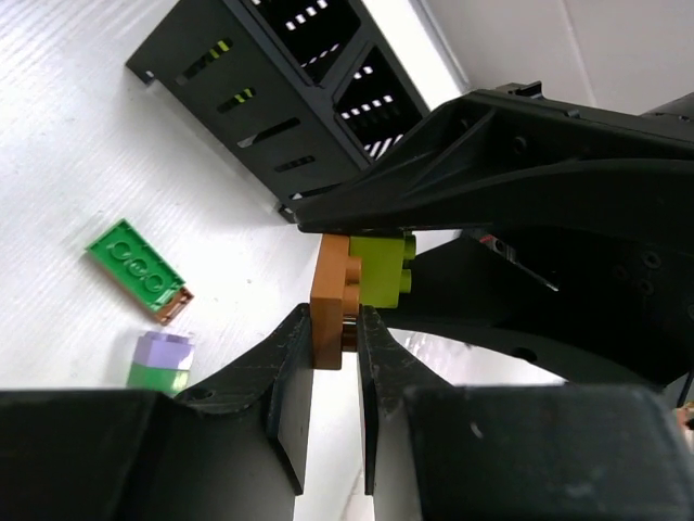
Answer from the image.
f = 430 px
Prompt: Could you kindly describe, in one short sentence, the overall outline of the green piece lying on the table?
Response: It has a rectangular outline.

Prompt: Find out if the spot at (423, 148) is farther than 0.3 m from the camera
Write 1 for yes and 0 for no.
Response: 0

Prompt: The yellow-green lego at (380, 269) — depth (m)?
Response: 0.152 m

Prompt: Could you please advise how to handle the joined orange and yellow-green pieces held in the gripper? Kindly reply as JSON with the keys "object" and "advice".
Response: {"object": "joined orange and yellow-green pieces", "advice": "Keep a steady, moderate grip and avoid twisting or bumping them, so the two pieces do not come apart."}

Prompt: Where along the depth axis is the orange lego at (329, 304), counting from the camera (m)?
Response: 0.125 m

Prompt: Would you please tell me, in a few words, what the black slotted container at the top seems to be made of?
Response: Hard black plastic

